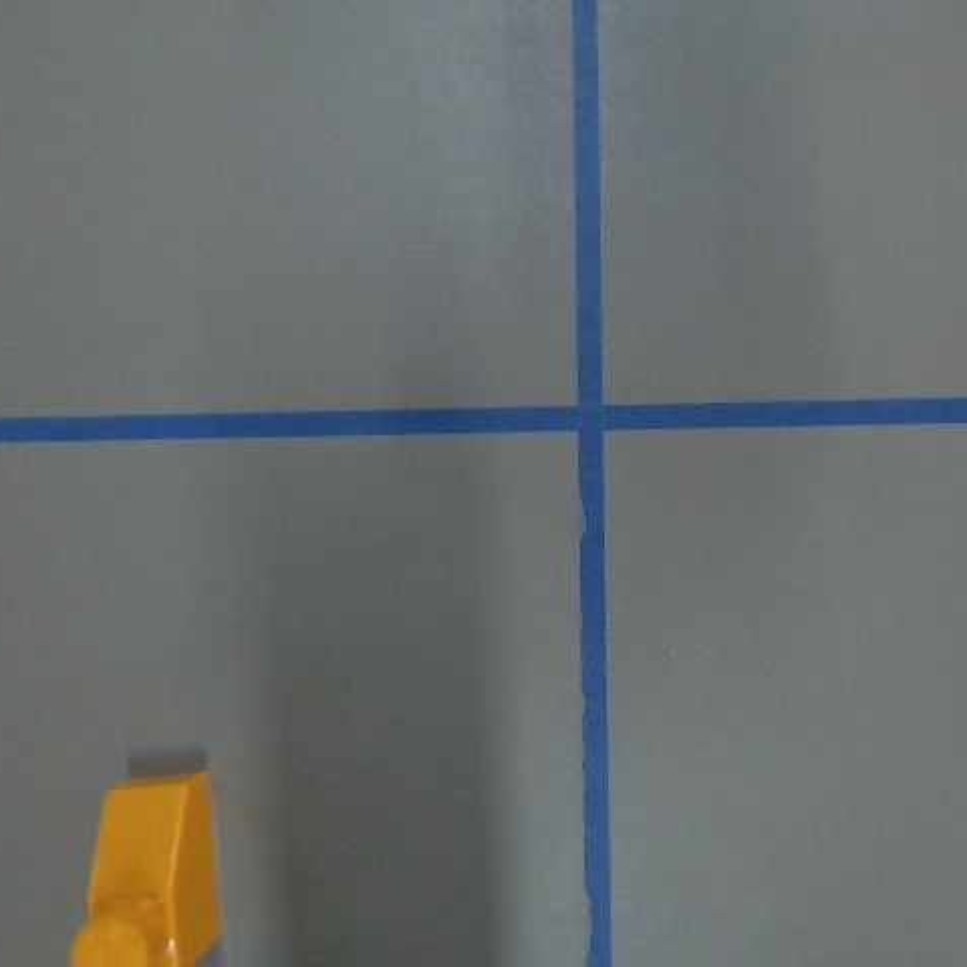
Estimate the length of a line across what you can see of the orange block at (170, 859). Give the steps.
True span ≈ 4.5 cm
Edge pixels: (93, 859), (216, 859)
Span in the image = 216 - 93 = 123 px
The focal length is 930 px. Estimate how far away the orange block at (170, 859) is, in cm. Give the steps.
Distance from the camera = focal length × true span / span in the image = 930 × 4.5 / 123 = 34.0 cm
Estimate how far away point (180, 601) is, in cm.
36.9
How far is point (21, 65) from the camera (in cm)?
38.4
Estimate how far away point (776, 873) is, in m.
0.354
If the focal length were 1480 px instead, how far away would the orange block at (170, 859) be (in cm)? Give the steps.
Distance from the camera = focal length × true span / span in the image = 1480 × 4.5 / 123 = 54.1 cm
